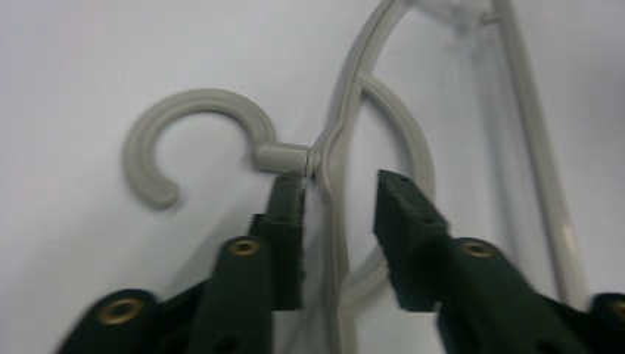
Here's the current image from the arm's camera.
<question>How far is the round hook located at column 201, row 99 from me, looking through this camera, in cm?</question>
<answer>Looks like 15.6 cm.</answer>
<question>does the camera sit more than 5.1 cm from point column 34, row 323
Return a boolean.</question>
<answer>True</answer>
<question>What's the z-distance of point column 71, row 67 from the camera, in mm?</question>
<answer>I'd say 156 mm.</answer>
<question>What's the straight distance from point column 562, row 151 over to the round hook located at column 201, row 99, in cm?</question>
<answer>Close to 19.8 cm.</answer>
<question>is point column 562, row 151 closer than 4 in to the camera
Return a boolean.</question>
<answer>False</answer>
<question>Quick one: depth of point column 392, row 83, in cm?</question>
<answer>Around 18.4 cm.</answer>
